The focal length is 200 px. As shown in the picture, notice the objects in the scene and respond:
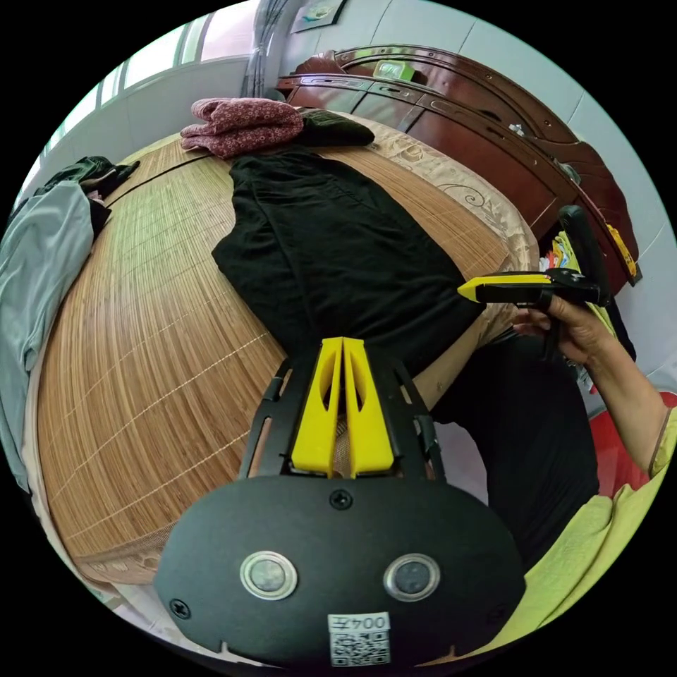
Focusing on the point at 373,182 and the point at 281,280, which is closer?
the point at 281,280

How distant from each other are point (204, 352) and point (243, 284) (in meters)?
0.086

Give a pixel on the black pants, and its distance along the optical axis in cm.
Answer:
[331, 247], 25.1 cm

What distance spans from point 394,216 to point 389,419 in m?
0.364

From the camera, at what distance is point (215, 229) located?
0.259m

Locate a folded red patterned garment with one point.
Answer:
(240, 123)

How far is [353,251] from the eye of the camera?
253mm

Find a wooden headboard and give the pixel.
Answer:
(479, 120)

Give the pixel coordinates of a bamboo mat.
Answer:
[155, 331]

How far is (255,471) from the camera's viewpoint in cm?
5.8

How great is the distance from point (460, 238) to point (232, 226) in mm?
478

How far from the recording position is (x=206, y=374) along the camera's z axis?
17.8 cm

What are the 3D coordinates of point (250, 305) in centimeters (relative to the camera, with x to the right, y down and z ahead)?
(-9.4, -4.2, 19.5)

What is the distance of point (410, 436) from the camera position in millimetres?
68

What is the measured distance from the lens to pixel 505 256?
39.9 centimetres

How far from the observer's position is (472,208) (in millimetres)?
475

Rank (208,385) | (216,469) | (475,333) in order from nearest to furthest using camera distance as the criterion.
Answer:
(216,469), (208,385), (475,333)

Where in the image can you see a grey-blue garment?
(42, 261)

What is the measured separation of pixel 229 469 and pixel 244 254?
0.784 ft

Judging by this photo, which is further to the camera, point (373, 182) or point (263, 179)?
point (373, 182)

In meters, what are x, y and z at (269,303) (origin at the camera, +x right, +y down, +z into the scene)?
(-0.073, -0.043, 0.197)

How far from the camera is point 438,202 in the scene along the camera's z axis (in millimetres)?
443
